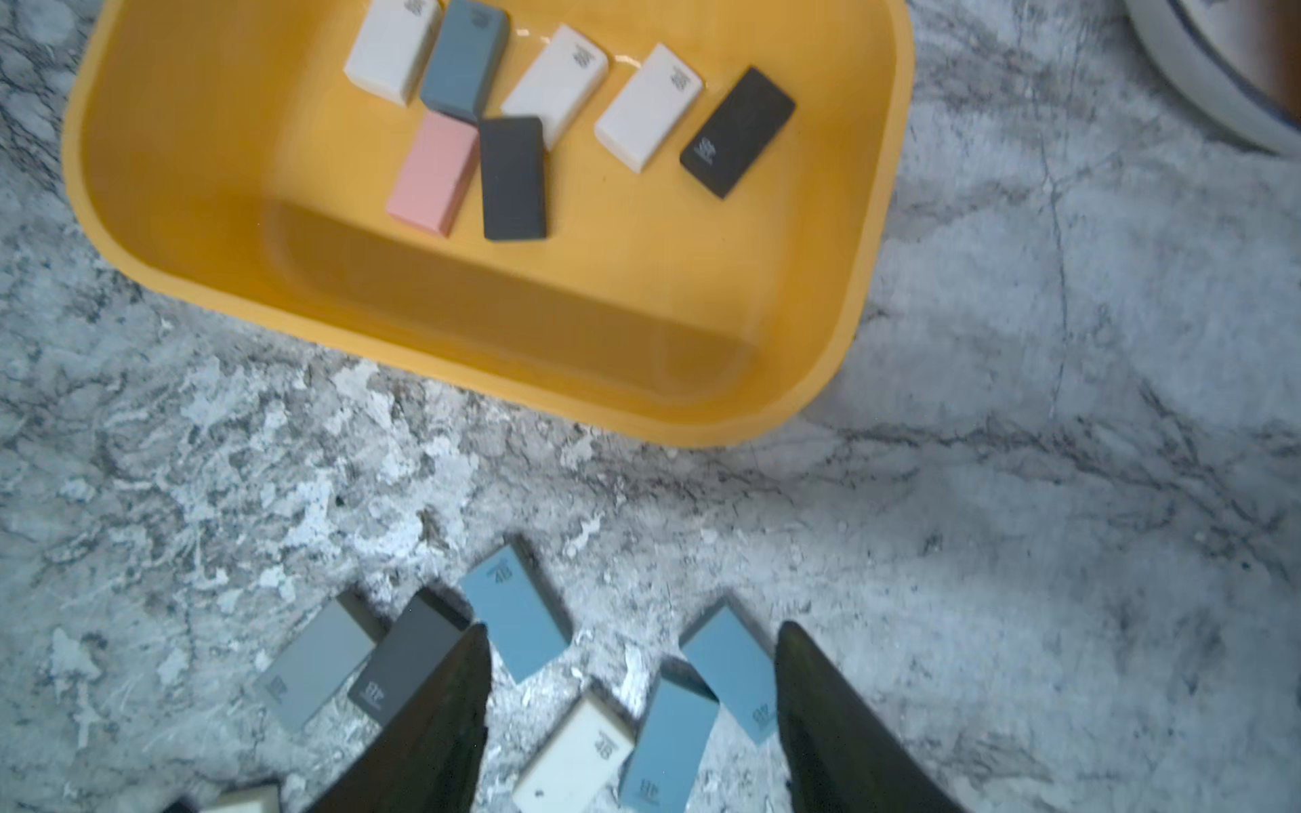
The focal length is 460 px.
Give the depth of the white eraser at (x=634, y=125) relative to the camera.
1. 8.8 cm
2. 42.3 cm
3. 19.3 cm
3.
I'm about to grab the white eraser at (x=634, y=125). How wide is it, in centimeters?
2.6 cm
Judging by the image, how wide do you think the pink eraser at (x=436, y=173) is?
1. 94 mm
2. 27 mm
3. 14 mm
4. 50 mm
2.
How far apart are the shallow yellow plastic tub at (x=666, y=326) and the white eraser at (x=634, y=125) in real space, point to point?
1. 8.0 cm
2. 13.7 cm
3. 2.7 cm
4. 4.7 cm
1.
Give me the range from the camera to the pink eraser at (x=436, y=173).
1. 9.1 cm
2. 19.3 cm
2.
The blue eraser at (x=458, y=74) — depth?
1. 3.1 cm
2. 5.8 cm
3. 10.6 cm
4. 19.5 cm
4.
